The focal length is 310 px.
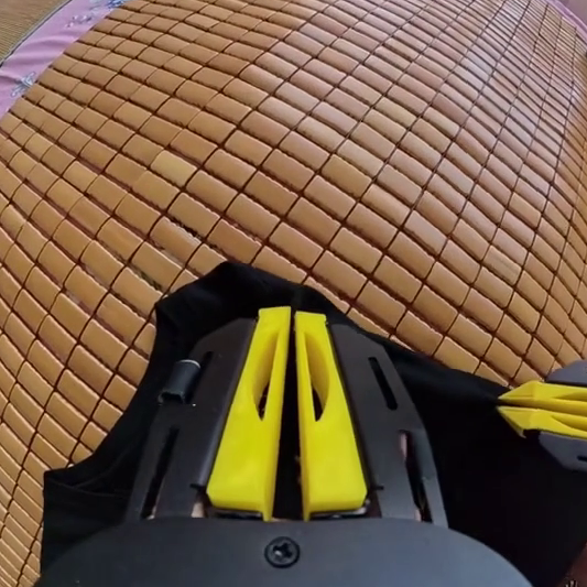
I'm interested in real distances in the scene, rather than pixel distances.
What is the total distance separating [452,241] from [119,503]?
1.218 ft

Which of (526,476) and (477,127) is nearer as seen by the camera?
(526,476)

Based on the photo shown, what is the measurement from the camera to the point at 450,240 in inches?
9.95

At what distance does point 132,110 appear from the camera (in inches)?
10.17

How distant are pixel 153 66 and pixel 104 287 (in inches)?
9.75

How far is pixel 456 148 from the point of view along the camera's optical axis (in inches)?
10.66

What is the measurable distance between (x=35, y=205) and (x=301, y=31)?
34.2 centimetres

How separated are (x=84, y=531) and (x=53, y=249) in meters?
0.263

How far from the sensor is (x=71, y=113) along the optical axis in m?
0.257

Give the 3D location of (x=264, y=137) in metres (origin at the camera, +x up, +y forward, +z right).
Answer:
(0.140, 0.258, -0.026)

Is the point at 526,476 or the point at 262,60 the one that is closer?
the point at 526,476

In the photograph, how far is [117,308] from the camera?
0.750ft

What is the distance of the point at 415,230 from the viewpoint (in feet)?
0.826

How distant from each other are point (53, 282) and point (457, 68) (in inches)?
19.54

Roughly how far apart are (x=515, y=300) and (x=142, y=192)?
0.352m

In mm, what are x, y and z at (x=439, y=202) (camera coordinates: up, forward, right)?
(84, 258, 133)

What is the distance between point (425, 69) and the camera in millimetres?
286

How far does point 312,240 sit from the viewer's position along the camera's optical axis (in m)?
0.245

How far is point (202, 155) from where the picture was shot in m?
0.252

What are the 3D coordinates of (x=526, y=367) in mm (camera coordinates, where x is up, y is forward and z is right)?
(-67, 237, 220)
